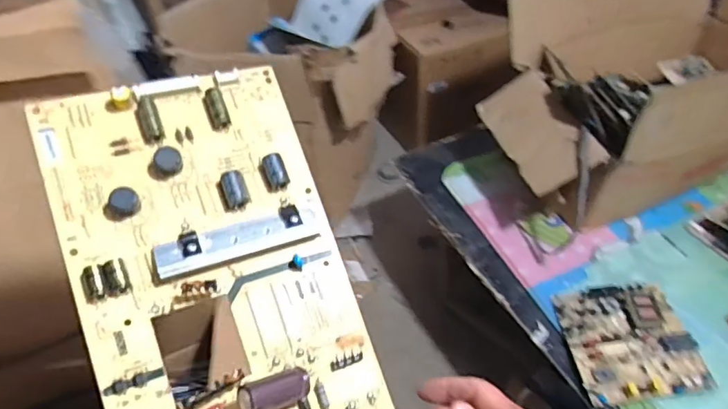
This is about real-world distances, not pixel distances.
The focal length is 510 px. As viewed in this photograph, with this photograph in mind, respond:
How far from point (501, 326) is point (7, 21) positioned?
0.741m

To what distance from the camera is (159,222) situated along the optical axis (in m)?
0.321

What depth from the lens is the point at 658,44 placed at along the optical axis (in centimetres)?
95.5

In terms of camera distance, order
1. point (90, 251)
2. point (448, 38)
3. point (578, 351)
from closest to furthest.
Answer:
point (90, 251), point (578, 351), point (448, 38)

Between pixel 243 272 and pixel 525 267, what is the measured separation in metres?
0.591

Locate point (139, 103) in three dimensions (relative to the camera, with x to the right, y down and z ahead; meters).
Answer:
(-0.134, -0.061, 0.335)

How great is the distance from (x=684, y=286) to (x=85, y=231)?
2.619 feet

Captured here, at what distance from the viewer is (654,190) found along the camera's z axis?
811 mm

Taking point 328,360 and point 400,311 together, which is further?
point 400,311

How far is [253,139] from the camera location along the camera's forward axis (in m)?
0.349

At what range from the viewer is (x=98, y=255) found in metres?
0.309

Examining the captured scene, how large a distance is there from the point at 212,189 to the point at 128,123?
2.53 inches

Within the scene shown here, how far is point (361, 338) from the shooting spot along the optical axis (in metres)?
0.322

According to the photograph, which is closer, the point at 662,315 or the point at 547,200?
the point at 662,315

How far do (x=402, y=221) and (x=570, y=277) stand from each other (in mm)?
608

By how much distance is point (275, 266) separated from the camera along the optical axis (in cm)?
32.5

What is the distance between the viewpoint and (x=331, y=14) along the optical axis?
116.5cm

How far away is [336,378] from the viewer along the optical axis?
0.310 metres

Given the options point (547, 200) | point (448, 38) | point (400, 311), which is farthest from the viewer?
point (448, 38)

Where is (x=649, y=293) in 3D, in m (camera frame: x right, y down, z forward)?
(0.442, 0.139, 0.730)

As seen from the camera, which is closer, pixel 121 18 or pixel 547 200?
pixel 547 200

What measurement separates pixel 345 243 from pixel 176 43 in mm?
545

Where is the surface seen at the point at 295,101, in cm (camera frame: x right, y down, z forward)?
(-12.9, -20.4, 105.2)
